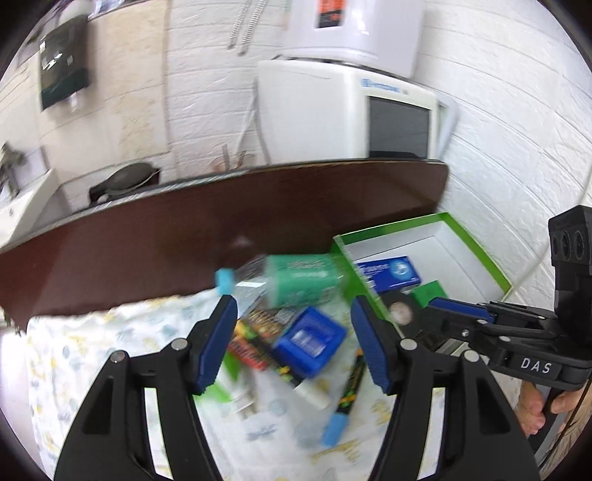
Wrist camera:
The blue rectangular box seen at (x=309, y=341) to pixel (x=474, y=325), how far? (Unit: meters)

0.142

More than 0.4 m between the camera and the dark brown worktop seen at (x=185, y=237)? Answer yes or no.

no

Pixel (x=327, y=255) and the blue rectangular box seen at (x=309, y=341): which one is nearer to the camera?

blue rectangular box seen at (x=309, y=341)

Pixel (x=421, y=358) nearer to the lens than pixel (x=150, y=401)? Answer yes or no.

yes

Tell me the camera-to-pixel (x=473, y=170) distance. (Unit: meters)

0.299

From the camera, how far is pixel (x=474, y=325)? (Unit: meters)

0.110

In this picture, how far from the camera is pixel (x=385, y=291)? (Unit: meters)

0.290

